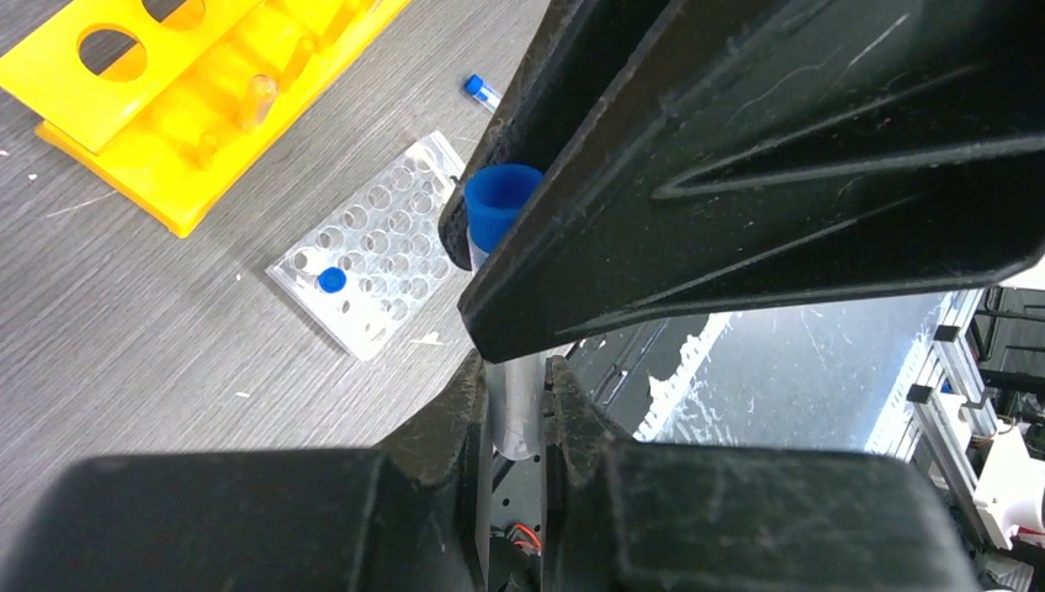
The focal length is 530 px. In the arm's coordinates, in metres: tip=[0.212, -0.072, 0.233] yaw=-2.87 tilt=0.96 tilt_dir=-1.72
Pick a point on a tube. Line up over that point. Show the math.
Tube: at (515, 400)
Going straight down, the gripper lands at: (347, 320)
Gap right in the picture: about -0.017 m (measured in the arm's xy plane; from this camera angle, the point appears right of the landing spot)
Gap up in the picture: about -0.002 m
Picture right, in the arm's axes = (cos(yaw), sin(yaw)) = (cos(-2.87), sin(-2.87)) = (-0.963, -0.268)
Picture up, in the arm's axes = (-sin(yaw), cos(yaw)) = (0.268, -0.963)
Move = gap right * picture right + gap up * picture up = -0.017 * (-0.963, -0.268) + (-0.002) * (0.268, -0.963) = (0.016, 0.006) m
New position = tip + move = (0.212, -0.072) + (0.016, 0.006) = (0.228, -0.066) m
Length of the move = sqrt(0.016^2 + 0.006^2) = 0.017 m
Lined up to begin with (within 0.02 m)? 0.017 < 0.02, so yes
